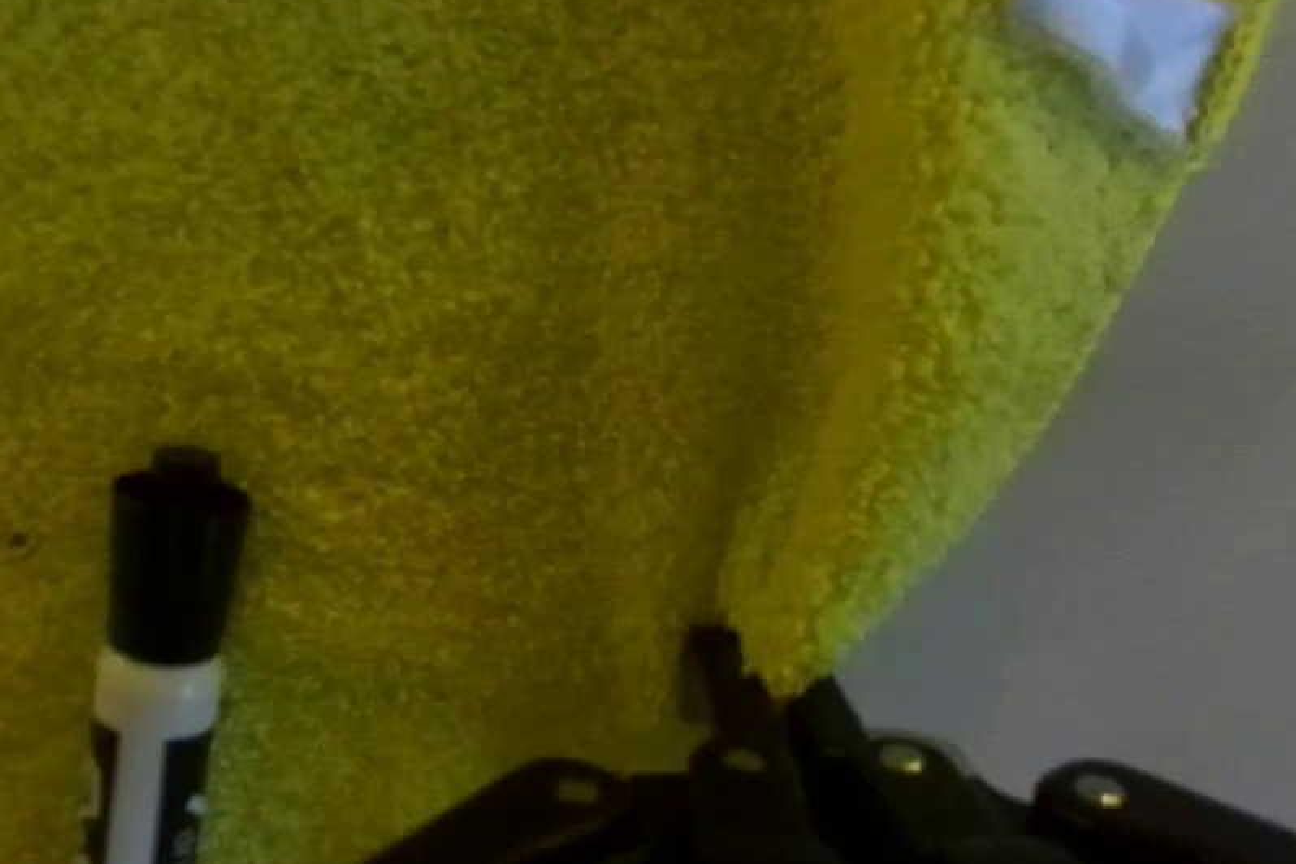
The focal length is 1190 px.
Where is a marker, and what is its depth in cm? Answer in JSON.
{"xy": [182, 514], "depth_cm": 15.6}
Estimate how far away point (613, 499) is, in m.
0.17
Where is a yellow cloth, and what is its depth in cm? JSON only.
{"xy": [608, 254], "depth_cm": 15.6}
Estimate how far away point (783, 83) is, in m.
0.15
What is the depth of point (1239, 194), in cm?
15.7
